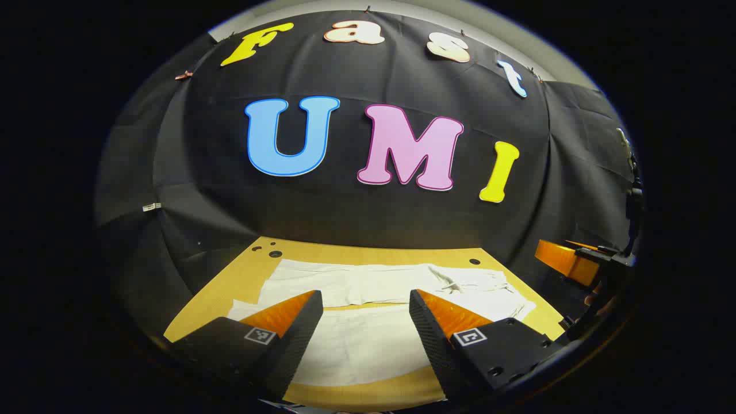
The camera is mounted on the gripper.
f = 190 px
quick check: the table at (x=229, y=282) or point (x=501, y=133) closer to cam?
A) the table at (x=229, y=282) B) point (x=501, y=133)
A
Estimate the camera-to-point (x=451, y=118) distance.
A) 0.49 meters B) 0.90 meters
A
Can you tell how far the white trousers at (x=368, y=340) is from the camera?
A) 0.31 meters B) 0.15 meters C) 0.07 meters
A
